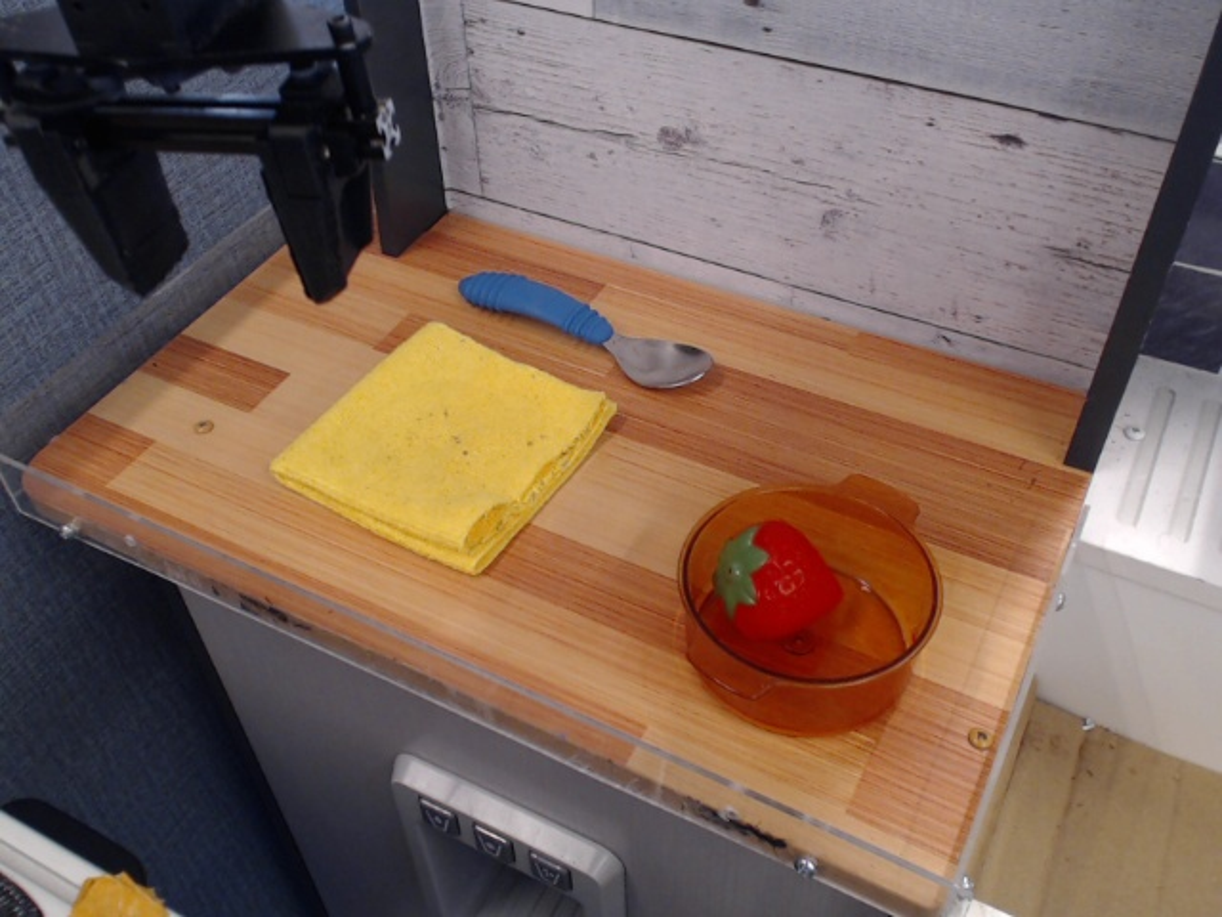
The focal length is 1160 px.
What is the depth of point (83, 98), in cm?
28.0
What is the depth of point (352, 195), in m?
0.292
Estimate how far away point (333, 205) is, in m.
0.268
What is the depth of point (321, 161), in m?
0.260
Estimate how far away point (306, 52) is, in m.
0.246
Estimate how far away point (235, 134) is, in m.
0.268
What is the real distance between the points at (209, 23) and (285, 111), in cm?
2.5
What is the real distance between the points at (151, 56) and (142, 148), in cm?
3.2
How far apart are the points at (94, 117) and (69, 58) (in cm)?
2.0
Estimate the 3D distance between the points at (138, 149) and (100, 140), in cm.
0.9
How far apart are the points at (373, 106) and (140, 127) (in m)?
0.058
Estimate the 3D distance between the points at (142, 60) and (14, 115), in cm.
4.4
